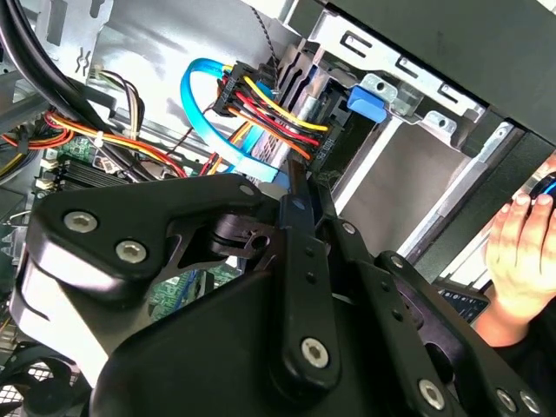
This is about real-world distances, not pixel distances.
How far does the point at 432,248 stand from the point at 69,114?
0.211 metres

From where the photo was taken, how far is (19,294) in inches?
3.07

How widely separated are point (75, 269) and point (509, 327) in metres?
0.570

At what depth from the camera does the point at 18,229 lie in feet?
0.973

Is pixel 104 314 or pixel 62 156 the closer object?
pixel 104 314

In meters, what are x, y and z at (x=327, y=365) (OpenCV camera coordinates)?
(0.009, 0.029, 0.063)

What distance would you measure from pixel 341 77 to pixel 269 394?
0.433ft

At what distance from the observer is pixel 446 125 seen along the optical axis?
15.7 cm

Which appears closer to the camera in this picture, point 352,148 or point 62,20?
point 352,148

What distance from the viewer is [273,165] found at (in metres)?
0.174

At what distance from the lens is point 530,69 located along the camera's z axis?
133mm

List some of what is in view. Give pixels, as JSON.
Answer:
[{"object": "flat blue cable", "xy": [189, 102]}]

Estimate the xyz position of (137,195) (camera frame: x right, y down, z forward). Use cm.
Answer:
(-3.5, -0.3, 8.7)

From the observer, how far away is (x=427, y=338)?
0.329 ft

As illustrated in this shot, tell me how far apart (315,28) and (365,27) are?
0.018m

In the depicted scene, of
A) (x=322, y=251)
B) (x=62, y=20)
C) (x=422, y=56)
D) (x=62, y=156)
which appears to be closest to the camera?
(x=322, y=251)

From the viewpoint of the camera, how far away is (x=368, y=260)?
112mm

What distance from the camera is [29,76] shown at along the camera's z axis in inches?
6.52
